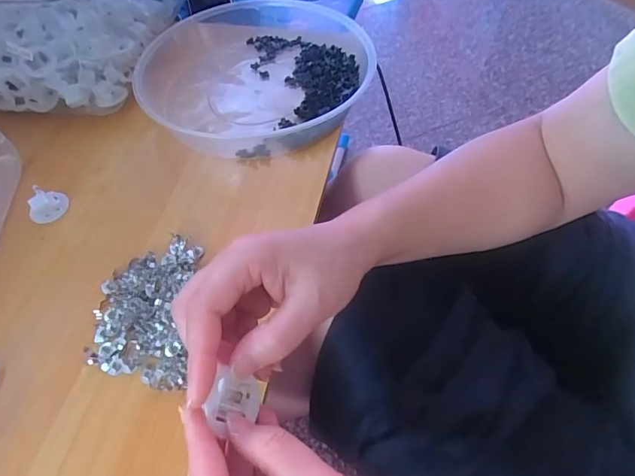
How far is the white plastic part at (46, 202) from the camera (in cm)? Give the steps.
Endpoints: (27, 202), (69, 202)
Actual size ~ 3.8 cm
Size in the image = 69 - 27 = 42 px
Focal length ~ 430 px
Depth = focal length * actual size / size in the image = 430 * 3.8 / 42 = 38.9 cm
